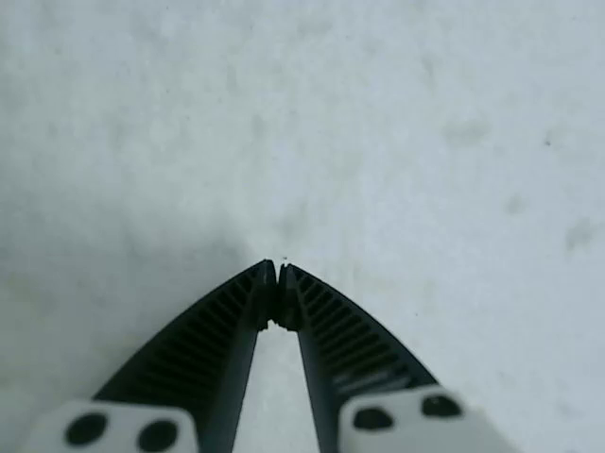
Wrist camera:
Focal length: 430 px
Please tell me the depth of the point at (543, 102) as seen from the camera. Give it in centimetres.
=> 20.6 cm, roughly.
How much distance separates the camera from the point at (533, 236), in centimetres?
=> Depth: 20.5 cm.
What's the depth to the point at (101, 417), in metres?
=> I'd estimate 0.071 m.
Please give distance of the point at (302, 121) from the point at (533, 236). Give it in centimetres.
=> 12.4 cm or so.
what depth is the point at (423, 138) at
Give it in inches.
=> Maybe 7.3 in.
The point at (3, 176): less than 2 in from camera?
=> Nope.
